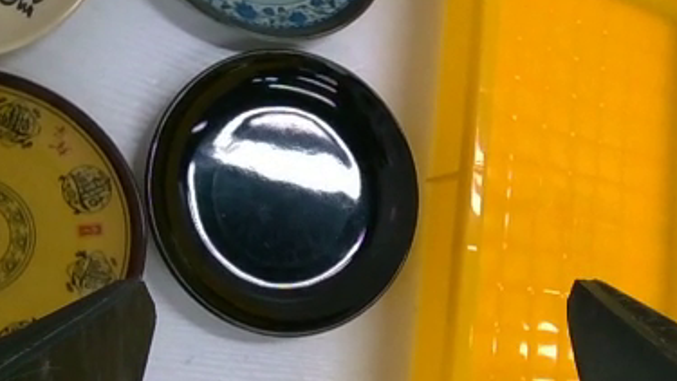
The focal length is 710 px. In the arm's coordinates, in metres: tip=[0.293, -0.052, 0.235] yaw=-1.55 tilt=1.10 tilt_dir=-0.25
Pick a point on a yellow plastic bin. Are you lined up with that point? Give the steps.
Yellow plastic bin: at (596, 116)
Going straight down, the gripper lands at: (158, 308)
Offset right in the image ≈ 0.293 m
Offset up in the image ≈ 0.134 m
Image right, in the arm's axes = (cos(yaw), sin(yaw)) = (cos(-1.55), sin(-1.55)) = (0.021, -1.000)
Image up, in the arm's axes = (-sin(yaw), cos(yaw)) = (1.000, 0.021)
Move = offset right × image right + offset up × image up = 0.293 × (0.021, -1.000) + 0.134 × (1.000, 0.021) = (0.140, -0.290) m
New position = tip + move = (0.293, -0.052) + (0.140, -0.290) = (0.433, -0.342) m
Distance to move = √(0.140² + (-0.290)²) = 0.322 m
Lined up (within 0.02 m)? 0.322 ≥ 0.02, so no
